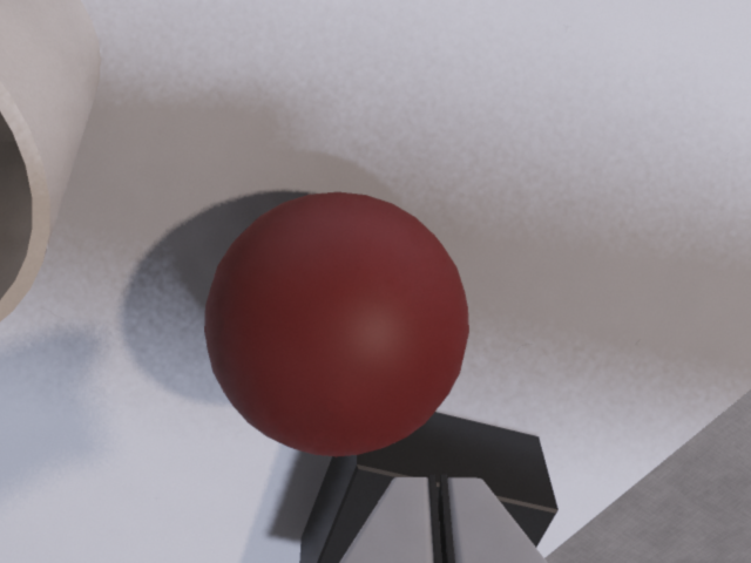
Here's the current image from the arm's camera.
What lateral correction lines the TCP up with the ball at [336, 324], in cm? Round it. Answer in a sentence.
Seen from the wrist camera, the ball at [336, 324] is offset from the fingertips by 2 cm left.

What lateral correction lines the TCP up with the spot at pixel [529, 456], in cm? Round it. Answer in a sentence.
Seen from the wrist camera, the spot at pixel [529, 456] is offset from the fingertips by 4 cm right.

What lateral correction lines the TCP up with the spot at pixel [533, 447], in cm? Round it. Answer in a sentence.
Seen from the wrist camera, the spot at pixel [533, 447] is offset from the fingertips by 4 cm right.

What lateral correction lines the TCP up with the spot at pixel [637, 445], in cm? Round it. Answer in a sentence.
Seen from the wrist camera, the spot at pixel [637, 445] is offset from the fingertips by 8 cm right.

